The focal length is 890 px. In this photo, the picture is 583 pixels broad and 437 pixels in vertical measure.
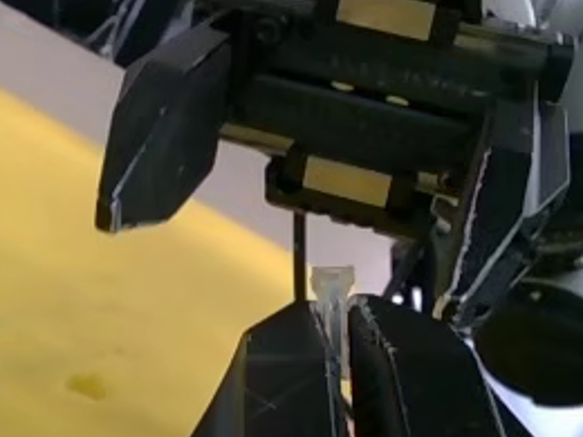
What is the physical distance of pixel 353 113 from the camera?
0.605 ft

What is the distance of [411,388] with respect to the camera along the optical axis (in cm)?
7.4

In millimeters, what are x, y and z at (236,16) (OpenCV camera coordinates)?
(-12, -42, 186)

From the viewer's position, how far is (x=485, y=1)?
19.4 cm

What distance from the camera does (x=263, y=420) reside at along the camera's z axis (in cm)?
6.9

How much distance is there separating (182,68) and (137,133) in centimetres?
1.8

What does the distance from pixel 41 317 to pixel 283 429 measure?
324 millimetres

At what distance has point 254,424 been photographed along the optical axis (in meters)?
0.068

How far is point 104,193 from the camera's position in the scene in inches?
5.62

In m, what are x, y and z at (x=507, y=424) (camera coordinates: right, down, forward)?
(0.017, 0.017, 0.072)

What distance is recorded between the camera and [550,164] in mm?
164

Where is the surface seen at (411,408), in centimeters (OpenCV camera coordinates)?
(1.0, 1.6, 7.2)

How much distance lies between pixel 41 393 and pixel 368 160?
0.652ft

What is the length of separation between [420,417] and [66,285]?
0.352 m

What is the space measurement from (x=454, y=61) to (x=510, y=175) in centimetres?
3.7

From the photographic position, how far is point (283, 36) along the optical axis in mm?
186

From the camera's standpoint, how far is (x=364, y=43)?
0.599 feet
